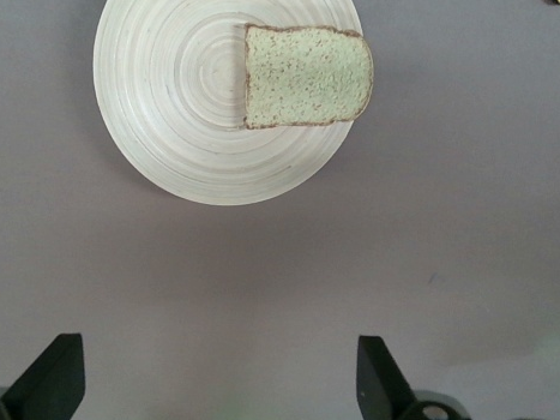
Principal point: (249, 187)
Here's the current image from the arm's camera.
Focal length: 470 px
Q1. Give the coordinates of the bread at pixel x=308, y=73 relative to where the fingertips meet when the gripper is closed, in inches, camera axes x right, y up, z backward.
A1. (3.0, 7.5, -14.0)

